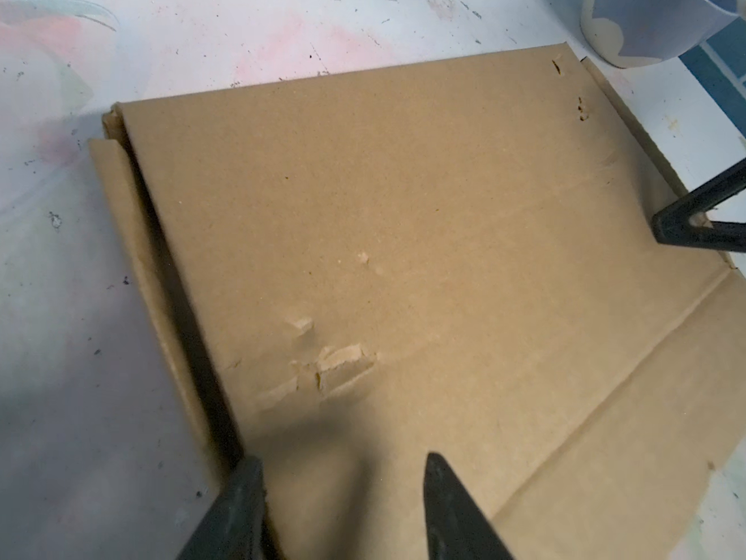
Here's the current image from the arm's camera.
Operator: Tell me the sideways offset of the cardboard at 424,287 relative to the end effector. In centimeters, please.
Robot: 3.4 centimeters right.
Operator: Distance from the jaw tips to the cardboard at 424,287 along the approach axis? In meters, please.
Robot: About 0.062 meters.
